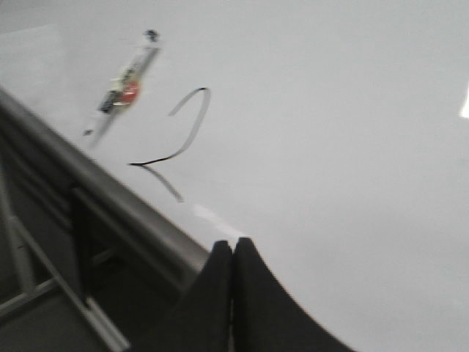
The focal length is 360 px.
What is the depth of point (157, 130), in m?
0.384
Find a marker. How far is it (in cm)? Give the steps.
Pixel: (122, 93)
Edge pixels: (99, 133), (155, 32)
Size in pixels = sqrt((155 - 99)^2 + (133 - 32)^2) = 115 px
True size: about 13.9 cm
Depth = focal length * true size / size in pixels = 360 * 13.9 / 115 = 43.5 cm
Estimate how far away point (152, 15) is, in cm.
46.3
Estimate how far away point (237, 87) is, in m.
0.350
